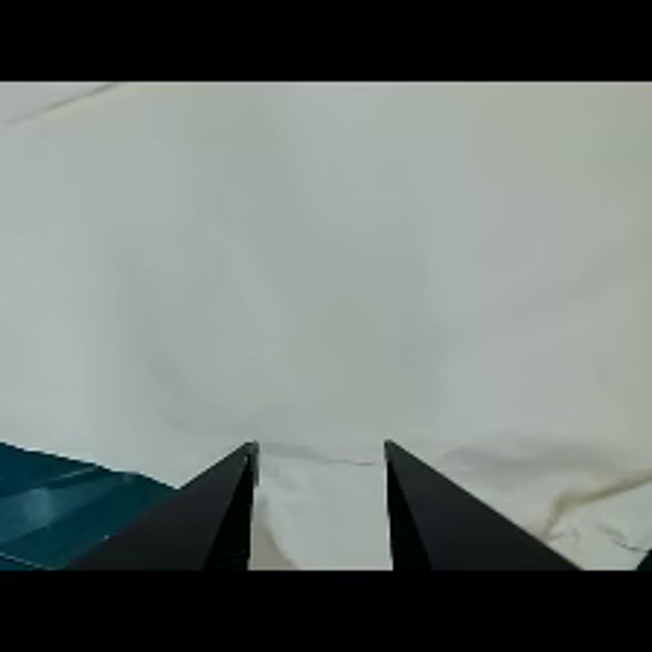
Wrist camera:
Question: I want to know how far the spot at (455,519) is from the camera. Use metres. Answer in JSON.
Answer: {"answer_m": 0.122}

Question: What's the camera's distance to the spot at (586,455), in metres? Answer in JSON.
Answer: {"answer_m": 0.290}

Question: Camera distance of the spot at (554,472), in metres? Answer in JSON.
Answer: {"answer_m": 0.301}

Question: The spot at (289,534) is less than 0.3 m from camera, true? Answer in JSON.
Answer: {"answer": false}

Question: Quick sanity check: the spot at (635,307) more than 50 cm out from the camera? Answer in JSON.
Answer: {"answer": false}

